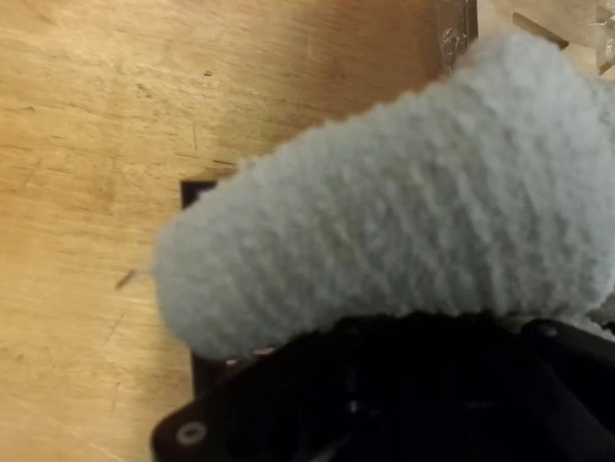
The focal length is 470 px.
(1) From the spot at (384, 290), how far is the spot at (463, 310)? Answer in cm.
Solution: 2.1 cm
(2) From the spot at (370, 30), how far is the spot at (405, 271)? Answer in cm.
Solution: 18.1 cm
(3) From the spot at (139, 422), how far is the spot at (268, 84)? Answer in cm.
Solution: 19.3 cm
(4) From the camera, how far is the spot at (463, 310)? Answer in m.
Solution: 0.111 m
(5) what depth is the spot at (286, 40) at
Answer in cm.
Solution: 24.0 cm
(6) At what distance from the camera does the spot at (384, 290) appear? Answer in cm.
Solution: 10.6 cm
